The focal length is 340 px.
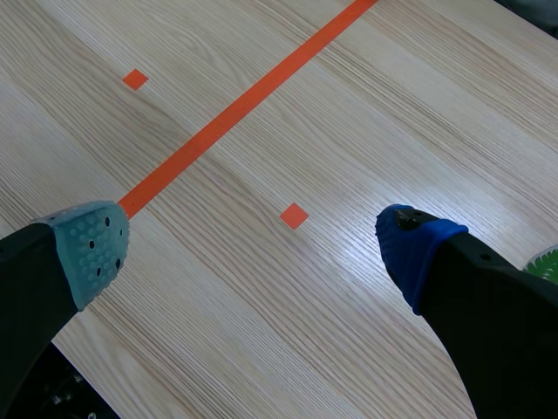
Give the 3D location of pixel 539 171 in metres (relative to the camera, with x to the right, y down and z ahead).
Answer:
(0.268, -0.038, 0.354)

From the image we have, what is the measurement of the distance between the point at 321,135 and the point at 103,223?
10.73 inches

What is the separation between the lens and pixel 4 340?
0.070 m

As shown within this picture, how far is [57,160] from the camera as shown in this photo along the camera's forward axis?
31.2 centimetres

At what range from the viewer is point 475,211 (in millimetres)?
333

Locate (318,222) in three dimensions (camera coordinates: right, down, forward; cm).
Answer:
(3.2, 1.3, 31.5)

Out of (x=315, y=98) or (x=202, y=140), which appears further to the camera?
(x=315, y=98)

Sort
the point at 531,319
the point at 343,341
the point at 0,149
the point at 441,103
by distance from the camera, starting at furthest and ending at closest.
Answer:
1. the point at 441,103
2. the point at 0,149
3. the point at 343,341
4. the point at 531,319

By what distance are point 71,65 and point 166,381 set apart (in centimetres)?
32.0

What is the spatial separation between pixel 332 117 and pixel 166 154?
17.0 cm

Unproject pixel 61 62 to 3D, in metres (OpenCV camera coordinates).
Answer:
(-0.230, -0.150, 0.347)

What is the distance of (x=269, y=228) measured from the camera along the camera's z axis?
30.9 centimetres

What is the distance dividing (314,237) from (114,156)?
0.201 meters

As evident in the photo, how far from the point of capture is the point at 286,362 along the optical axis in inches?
10.80

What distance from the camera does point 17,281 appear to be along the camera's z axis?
0.239 feet

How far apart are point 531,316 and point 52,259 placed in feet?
0.345

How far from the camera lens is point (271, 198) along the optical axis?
1.045ft

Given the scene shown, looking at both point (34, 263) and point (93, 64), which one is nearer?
point (34, 263)

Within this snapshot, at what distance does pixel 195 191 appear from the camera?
0.314 meters

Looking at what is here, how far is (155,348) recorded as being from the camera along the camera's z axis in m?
0.269

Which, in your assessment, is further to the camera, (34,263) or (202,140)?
(202,140)

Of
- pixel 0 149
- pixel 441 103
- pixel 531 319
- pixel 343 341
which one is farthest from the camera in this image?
pixel 441 103

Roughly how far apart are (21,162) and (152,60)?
0.160 m
